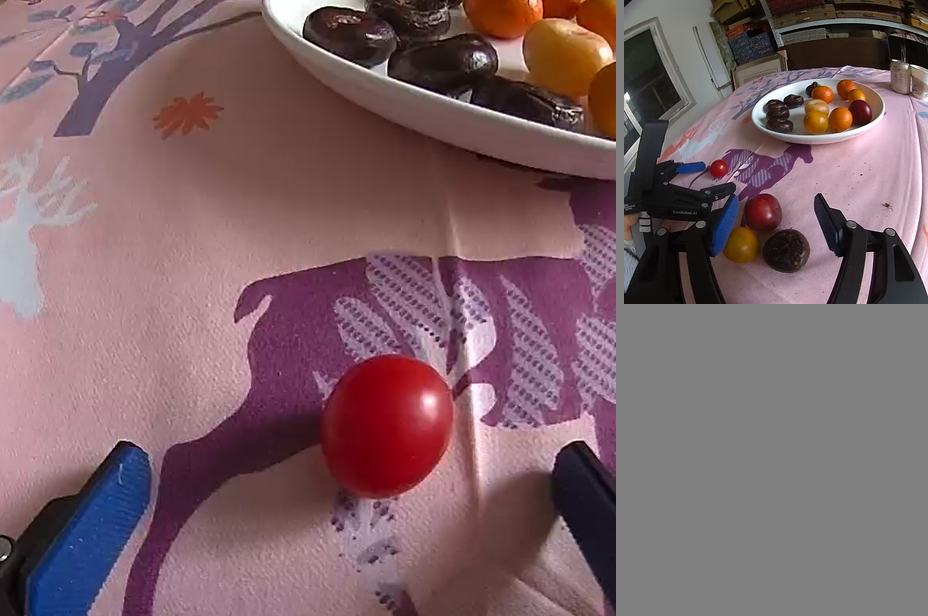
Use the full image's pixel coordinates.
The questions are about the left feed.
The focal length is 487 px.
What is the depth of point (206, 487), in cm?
10.8
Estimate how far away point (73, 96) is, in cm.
21.1
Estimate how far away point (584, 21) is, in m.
0.228
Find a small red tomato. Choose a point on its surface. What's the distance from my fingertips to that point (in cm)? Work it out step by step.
Where the fingertips would meet: at (349, 440), depth ≈ 13.1 cm
Small red tomato: at (386, 427), depth ≈ 9.3 cm
Ahead = object depth − fingertip depth = 9.3 − 13.1 = -3.8 cm
Right of the fingertips ≈ 0.7 cm
Down from the fingertips ≈ -1.3 cm
Total distance = √(ahead² + right² + down²) = √((-3.8)² + 0.7² + (-1.3)²) = 4.1 cm
